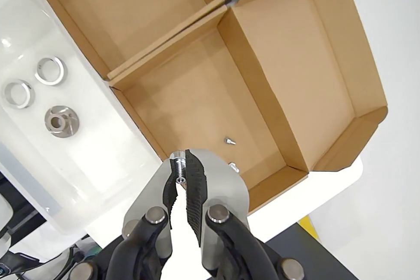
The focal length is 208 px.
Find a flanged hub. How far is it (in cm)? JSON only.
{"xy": [60, 120], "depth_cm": 35.3}
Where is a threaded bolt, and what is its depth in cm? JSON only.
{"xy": [177, 164], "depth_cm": 12.7}
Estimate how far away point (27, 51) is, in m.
0.33
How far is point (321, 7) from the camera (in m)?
0.38
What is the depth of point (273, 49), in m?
0.33
